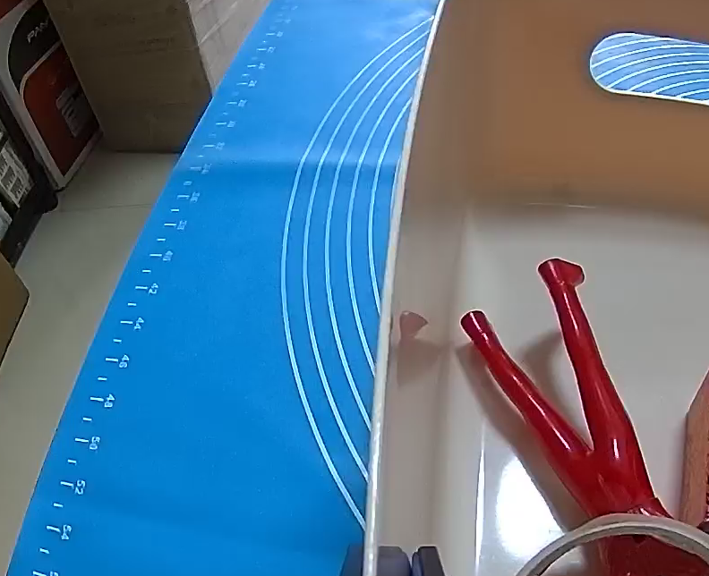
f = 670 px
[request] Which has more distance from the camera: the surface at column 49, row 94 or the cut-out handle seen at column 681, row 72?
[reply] the surface at column 49, row 94
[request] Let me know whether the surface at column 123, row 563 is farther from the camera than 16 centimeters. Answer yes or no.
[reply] yes
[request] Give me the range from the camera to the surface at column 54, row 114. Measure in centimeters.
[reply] 100.1 centimeters
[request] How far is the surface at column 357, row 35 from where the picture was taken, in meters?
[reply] 0.408 meters
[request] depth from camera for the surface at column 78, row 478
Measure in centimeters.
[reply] 24.0 centimeters
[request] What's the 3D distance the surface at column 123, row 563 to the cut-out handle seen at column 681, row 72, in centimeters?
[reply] 39.8 centimeters
